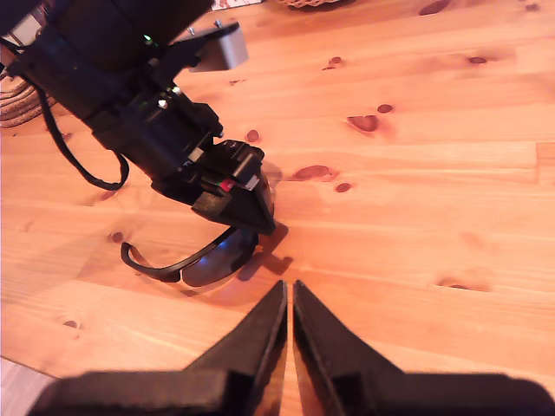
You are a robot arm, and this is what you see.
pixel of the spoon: not in view
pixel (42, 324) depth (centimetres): 37.5
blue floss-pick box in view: no
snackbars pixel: not in frame
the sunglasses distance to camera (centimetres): 30.4
